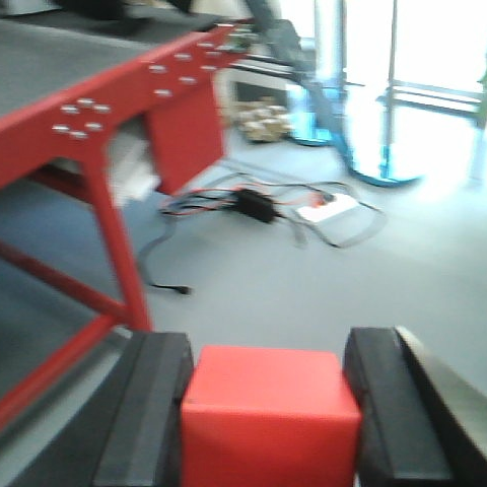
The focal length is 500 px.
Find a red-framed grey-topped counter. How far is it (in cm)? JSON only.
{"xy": [60, 112], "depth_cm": 89.6}
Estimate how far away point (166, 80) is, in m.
1.079
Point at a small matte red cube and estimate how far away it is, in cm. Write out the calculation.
Location: (270, 431)
Edges: (181, 416), (360, 416)
Apparent size = 360 − 181 = 179 px
Real size ≈ 3.2 cm
Depth = focal length × real size ÷ apparent size = 500 × 3.2 ÷ 179 = 8.9 cm
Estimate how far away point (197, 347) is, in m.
1.368
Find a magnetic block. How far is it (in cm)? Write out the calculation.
Location: (270, 411)
Edges: (181, 416), (360, 416)
Apparent size = 360 − 181 = 179 px
Real size ≈ 3.2 cm
Depth = focal length × real size ÷ apparent size = 500 × 3.2 ÷ 179 = 8.9 cm
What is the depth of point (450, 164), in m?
2.075
